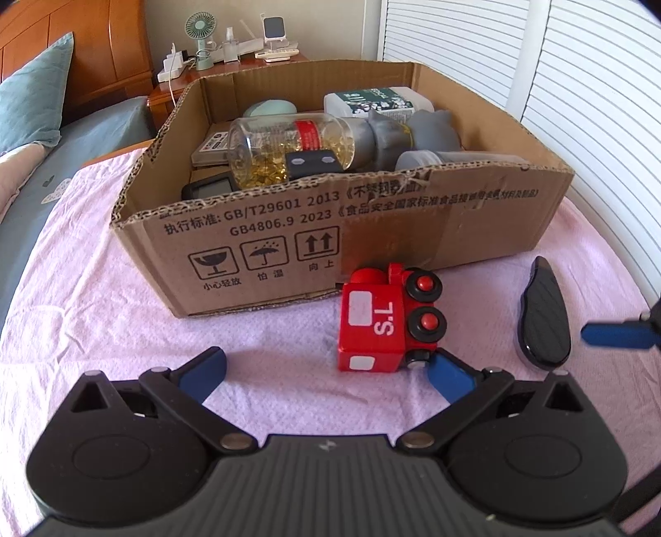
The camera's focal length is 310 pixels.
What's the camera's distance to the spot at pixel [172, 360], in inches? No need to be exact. approximately 6 inches
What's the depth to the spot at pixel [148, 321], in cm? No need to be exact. approximately 16 centimeters
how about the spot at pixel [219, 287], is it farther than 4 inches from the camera yep
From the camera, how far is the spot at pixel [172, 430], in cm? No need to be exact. approximately 6 centimeters
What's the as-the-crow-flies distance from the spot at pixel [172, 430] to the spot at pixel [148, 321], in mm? approximately 125 millimeters
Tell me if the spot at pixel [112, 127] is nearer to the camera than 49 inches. yep
